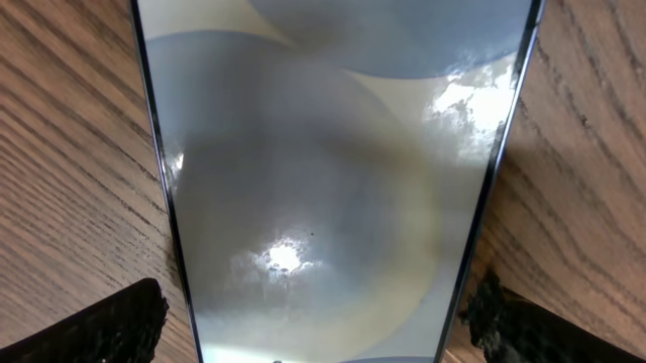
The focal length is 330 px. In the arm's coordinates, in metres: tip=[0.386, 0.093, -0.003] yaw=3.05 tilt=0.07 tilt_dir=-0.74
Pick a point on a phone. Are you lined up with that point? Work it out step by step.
Phone: pixel (333, 102)
Going straight down, the gripper lands at: (320, 298)
Offset right in the image ≈ 0.003 m
Offset up in the image ≈ 0.057 m
Image right, in the arm's axes = (cos(yaw), sin(yaw)) = (cos(3.05), sin(3.05)) = (-0.996, 0.091)
Image up, in the arm's axes = (-sin(yaw), cos(yaw)) = (-0.091, -0.996)
Move = offset right · image right + offset up · image up = 0.003 · (-0.996, 0.091) + 0.057 · (-0.091, -0.996) = (-0.008, -0.056) m
New position = tip + move = (0.386, 0.093) + (-0.008, -0.056) = (0.378, 0.037) m
Distance to move = √((-0.008)² + (-0.056)²) = 0.057 m
Lined up (within 0.02 m)? 0.057 ≥ 0.02, so no
